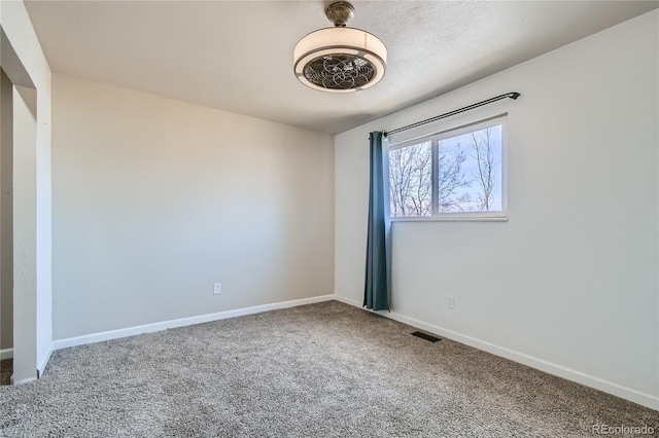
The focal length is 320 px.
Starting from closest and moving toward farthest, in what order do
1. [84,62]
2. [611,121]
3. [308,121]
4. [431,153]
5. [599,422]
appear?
[599,422] → [611,121] → [84,62] → [431,153] → [308,121]

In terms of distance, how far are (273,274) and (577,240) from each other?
10.1 feet

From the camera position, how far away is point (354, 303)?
4.21 m

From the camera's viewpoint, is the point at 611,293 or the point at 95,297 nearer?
the point at 611,293

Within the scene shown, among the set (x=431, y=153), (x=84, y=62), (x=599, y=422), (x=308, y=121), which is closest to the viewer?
(x=599, y=422)

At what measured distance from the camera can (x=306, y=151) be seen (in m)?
4.36

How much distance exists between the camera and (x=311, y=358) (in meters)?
2.57

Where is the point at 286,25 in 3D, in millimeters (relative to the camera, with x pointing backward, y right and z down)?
(-2043, -273, -1242)

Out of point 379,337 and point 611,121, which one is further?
point 379,337

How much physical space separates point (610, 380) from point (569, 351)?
247 millimetres

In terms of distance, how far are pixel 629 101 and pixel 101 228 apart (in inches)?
164

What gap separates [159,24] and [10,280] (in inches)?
92.6

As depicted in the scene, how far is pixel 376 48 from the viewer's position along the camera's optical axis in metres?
1.76

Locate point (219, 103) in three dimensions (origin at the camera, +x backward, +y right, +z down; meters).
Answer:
(-3.40, -1.17, -1.23)

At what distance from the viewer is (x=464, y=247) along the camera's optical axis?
2934mm

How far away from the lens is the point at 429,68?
260 centimetres

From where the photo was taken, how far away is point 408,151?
3613 mm

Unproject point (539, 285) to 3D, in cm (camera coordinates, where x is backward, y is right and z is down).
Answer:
(-241, 158, 50)

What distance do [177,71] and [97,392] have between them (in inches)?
95.8

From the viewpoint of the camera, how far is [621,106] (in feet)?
6.61

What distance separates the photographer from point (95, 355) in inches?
102

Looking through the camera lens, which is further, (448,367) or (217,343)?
(217,343)

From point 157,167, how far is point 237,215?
97 cm
